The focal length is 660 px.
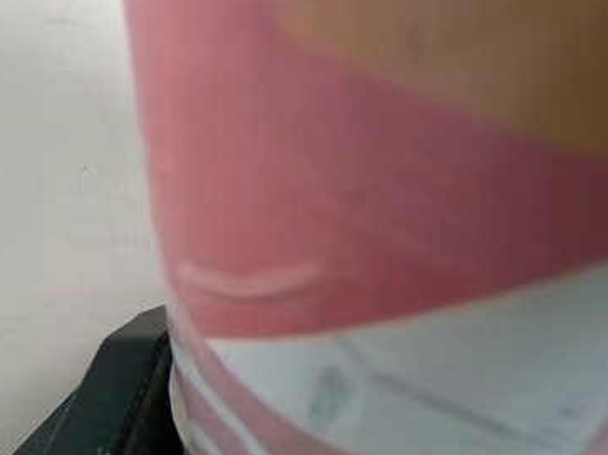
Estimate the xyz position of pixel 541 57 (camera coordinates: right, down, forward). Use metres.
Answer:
(0.015, -0.010, 0.040)

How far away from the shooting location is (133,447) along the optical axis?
2.52 inches

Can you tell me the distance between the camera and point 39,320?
10.0 centimetres

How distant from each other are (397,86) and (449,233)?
0.011m

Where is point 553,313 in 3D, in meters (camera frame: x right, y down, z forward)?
(0.019, 0.007, 0.049)

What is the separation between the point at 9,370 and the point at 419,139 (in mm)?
74

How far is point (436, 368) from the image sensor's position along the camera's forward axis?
5.2 cm

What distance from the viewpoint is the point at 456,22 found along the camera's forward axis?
0.133 feet

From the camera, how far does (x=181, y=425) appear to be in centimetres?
6.9

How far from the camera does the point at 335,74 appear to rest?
44 millimetres

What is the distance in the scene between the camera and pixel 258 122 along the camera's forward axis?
0.048m

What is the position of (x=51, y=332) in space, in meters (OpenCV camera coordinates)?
(-0.036, 0.015, 0.098)

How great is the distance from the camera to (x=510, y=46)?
0.131 ft

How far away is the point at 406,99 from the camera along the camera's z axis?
42 millimetres
